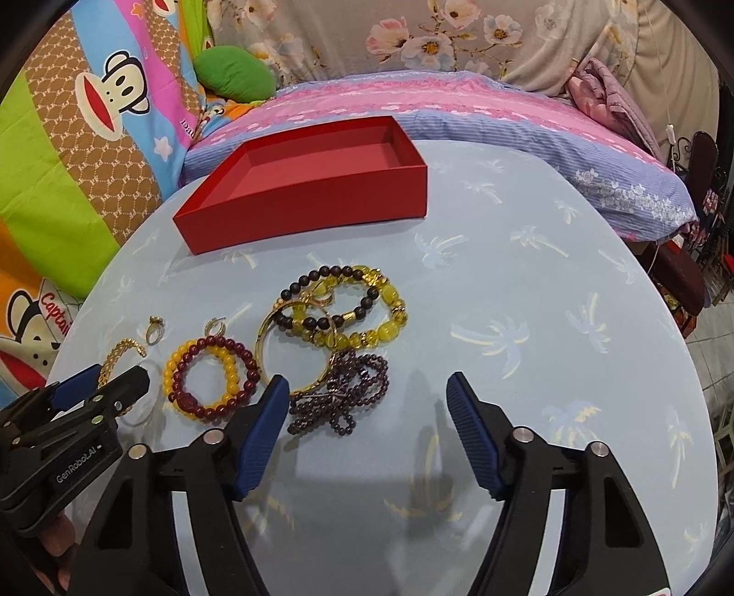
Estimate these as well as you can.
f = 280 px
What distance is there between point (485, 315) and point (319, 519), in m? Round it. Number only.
0.15
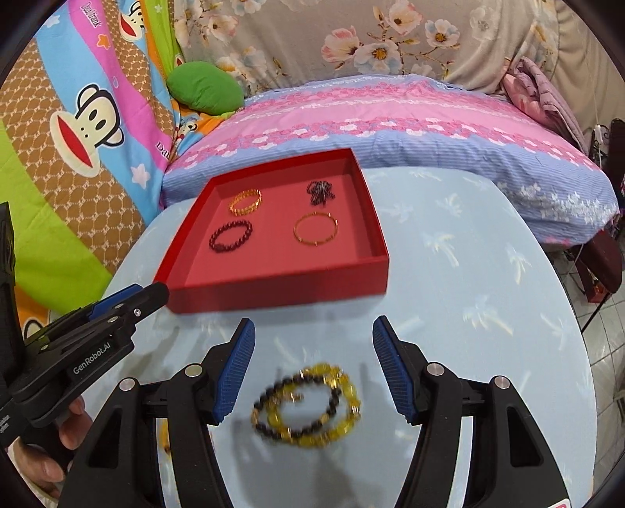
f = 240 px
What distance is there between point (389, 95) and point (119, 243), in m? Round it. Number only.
0.87
